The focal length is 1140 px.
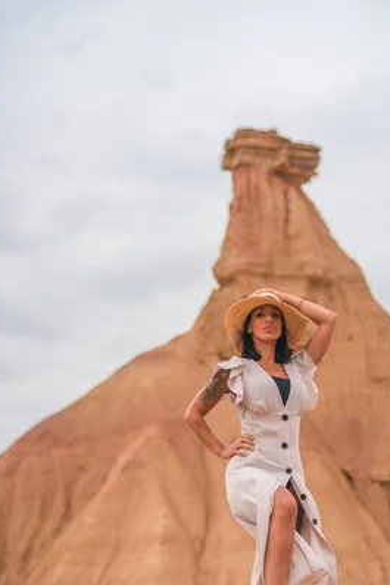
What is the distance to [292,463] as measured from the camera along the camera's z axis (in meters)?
7.24

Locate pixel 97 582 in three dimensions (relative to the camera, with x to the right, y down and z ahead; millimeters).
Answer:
(-2742, 8190, 31877)

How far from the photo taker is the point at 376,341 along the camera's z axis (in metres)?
39.4

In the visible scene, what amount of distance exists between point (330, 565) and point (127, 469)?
28.1 m

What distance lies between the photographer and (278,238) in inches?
1569

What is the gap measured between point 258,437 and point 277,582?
97cm

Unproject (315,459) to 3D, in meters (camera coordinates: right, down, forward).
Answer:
(3.70, 5.12, 34.67)

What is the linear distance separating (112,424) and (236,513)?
100ft

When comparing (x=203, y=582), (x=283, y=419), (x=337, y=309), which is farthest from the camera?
(x=337, y=309)

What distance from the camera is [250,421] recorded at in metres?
7.27

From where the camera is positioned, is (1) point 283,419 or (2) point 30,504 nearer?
(1) point 283,419

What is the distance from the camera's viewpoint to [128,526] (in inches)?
1306

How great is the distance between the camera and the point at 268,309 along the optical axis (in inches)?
297

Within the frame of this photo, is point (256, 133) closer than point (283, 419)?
No

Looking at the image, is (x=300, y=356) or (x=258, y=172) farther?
(x=258, y=172)

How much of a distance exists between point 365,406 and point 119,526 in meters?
9.56

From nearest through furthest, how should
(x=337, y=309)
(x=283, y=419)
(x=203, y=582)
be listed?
(x=283, y=419) < (x=203, y=582) < (x=337, y=309)

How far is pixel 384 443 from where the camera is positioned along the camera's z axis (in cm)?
3664

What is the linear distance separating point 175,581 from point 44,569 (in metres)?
4.95

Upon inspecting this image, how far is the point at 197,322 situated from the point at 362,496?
8367 millimetres

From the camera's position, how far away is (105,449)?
3691 cm

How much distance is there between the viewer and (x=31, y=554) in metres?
35.3

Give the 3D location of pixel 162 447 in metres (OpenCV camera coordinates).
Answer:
(-1.01, 4.82, 35.24)
